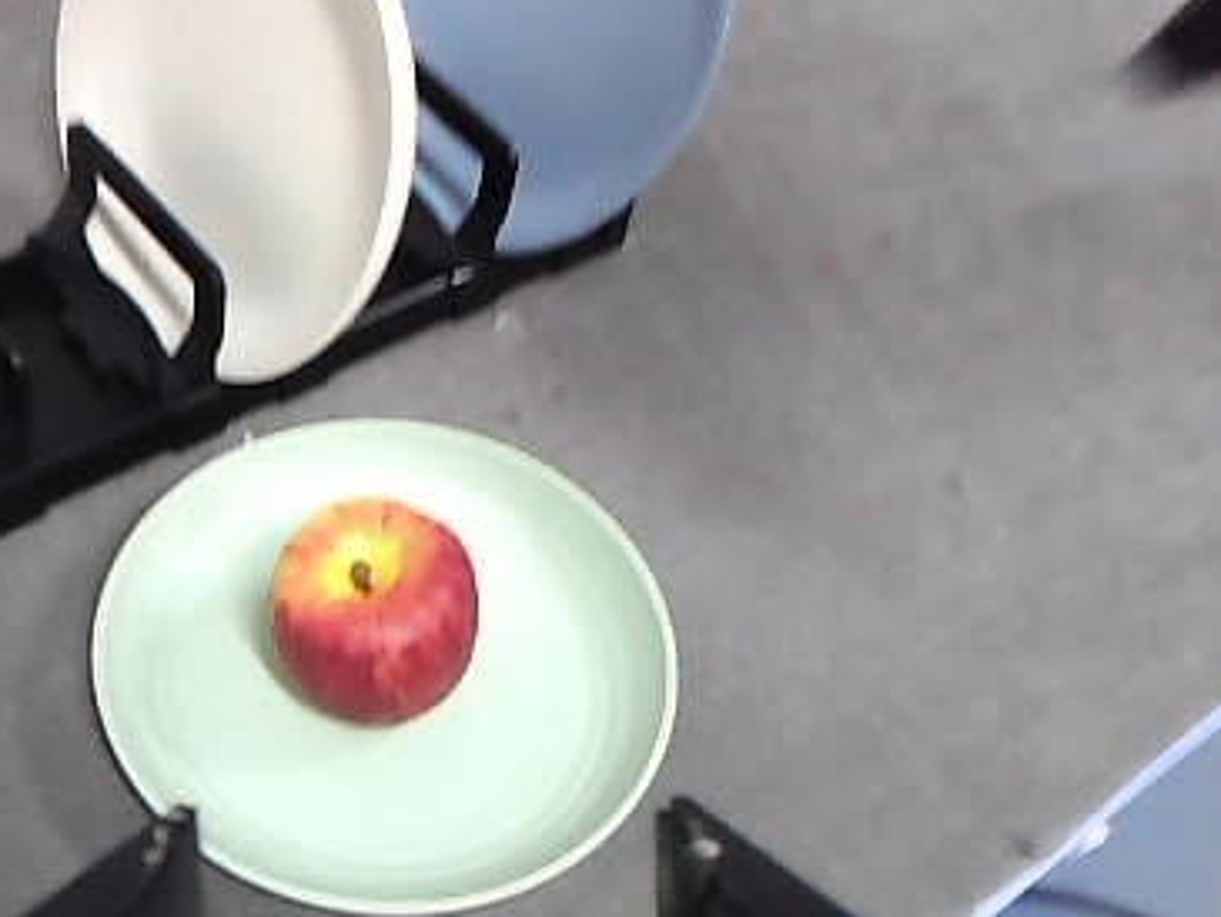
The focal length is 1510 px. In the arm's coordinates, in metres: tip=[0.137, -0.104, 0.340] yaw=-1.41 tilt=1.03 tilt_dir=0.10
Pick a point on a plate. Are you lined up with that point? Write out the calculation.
Plate: pixel (543, 751)
Where the gripper would land, going straight down: below the image
Error right in the image ≈ 0.070 m
Error up in the image ≈ 0.211 m
Image right, in the arm's axes = (cos(yaw), sin(yaw)) = (cos(-1.41), sin(-1.41)) = (0.160, -0.987)
Image up, in the arm's axes = (-sin(yaw), cos(yaw)) = (0.987, 0.160)
Move = error right × image right + error up × image up = 0.070 × (0.160, -0.987) + 0.211 × (0.987, 0.160) = (0.219, -0.035) m
New position = tip + move = (0.137, -0.104) + (0.219, -0.035) = (0.356, -0.139) m
Length of the move = √(0.219² + (-0.035)²) = 0.222 m
Lined up (within 0.02 m)? 0.222 ≥ 0.02, so no
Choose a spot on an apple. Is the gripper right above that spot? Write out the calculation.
Apple: pixel (369, 607)
Where the gripper would land, going straight down: below the image
Error right in the image ≈ 0.006 m
Error up in the image ≈ 0.224 m
Image right, in the arm's axes = (cos(yaw), sin(yaw)) = (cos(-1.41), sin(-1.41)) = (0.160, -0.987)
Image up, in the arm's axes = (-sin(yaw), cos(yaw)) = (0.987, 0.160)
Move = error right × image right + error up × image up = 0.006 × (0.160, -0.987) + 0.224 × (0.987, 0.160) = (0.222, 0.030) m
New position = tip + move = (0.137, -0.104) + (0.222, 0.030) = (0.359, -0.074) m
Length of the move = √(0.222² + 0.030²) = 0.224 m
Lined up (within 0.02 m)? 0.224 ≥ 0.02, so no
